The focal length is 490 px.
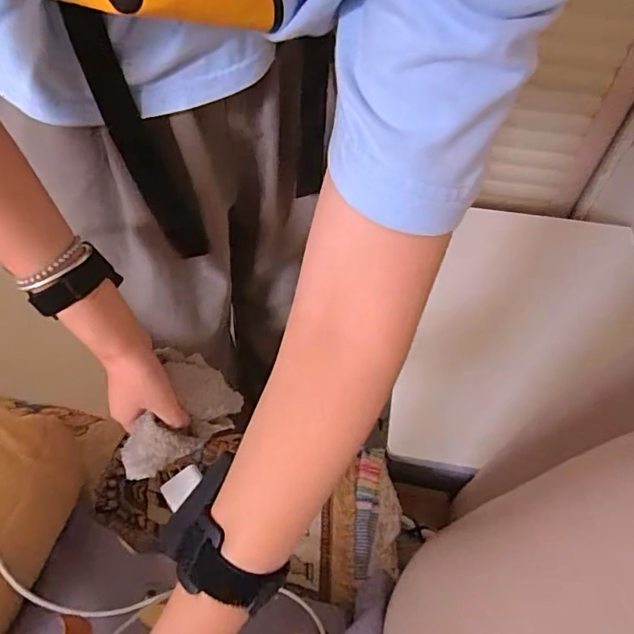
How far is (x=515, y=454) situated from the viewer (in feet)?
2.150

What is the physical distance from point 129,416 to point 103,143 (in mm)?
248

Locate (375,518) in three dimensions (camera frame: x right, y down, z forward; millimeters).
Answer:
(63, 219, 532)

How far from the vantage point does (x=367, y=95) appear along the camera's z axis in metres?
0.185

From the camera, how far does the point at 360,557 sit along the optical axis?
0.505 metres

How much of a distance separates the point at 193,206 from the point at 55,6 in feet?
0.616

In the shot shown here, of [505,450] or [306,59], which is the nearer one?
[306,59]

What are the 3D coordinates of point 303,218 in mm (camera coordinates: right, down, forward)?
(-17, -123, 614)

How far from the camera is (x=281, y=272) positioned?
2.276ft

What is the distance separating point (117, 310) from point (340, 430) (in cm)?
24.7

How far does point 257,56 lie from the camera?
15.73 inches

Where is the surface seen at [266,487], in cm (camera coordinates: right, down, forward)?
(-2.5, 8.6, 24.6)

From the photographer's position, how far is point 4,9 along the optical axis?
36.1cm

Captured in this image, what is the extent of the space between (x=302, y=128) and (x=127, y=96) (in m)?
0.163

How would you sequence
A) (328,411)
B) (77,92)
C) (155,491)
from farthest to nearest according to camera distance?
(155,491) → (77,92) → (328,411)

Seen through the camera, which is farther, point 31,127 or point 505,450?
point 505,450

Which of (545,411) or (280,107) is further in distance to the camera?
(545,411)

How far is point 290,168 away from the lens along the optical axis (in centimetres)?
52.2

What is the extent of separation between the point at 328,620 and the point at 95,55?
19.80 inches

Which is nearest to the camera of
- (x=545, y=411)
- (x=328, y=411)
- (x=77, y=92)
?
(x=328, y=411)

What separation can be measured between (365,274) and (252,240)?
41.2 cm

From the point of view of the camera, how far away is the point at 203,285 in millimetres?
611

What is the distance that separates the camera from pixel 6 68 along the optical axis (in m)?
0.387
